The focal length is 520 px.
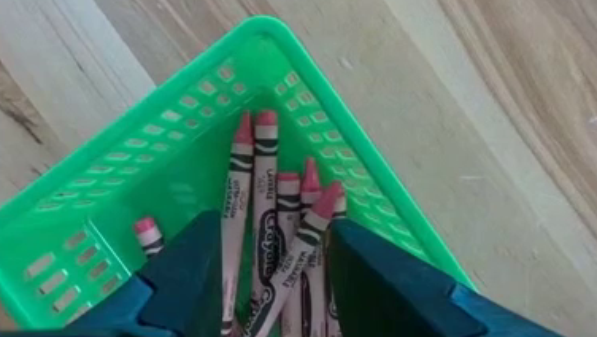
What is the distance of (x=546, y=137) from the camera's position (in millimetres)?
205

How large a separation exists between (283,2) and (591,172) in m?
0.133

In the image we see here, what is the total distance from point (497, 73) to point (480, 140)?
2.6 centimetres

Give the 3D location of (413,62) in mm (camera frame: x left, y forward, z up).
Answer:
(-43, 199, 40)

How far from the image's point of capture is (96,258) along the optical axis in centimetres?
18.9

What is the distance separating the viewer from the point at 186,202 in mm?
199

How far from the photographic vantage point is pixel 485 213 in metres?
0.207

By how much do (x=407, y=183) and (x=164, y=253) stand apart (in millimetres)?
137

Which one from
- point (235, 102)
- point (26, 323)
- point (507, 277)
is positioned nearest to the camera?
point (26, 323)

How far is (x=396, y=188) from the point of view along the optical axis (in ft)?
0.477

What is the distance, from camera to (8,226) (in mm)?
143

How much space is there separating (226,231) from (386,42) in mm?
93

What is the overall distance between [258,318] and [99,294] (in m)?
0.059

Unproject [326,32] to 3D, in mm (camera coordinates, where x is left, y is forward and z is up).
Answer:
(-10, 196, 51)

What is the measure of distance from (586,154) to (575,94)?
2.3 cm

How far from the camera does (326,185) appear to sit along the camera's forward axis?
19.5 cm

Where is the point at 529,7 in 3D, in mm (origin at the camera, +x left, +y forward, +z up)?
(-85, 199, 60)

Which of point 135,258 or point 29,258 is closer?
point 29,258

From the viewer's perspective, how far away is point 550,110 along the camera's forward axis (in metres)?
0.204

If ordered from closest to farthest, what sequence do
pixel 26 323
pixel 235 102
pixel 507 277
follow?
1. pixel 26 323
2. pixel 235 102
3. pixel 507 277

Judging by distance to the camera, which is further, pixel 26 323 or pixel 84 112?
pixel 84 112

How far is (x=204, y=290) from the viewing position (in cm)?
7.3
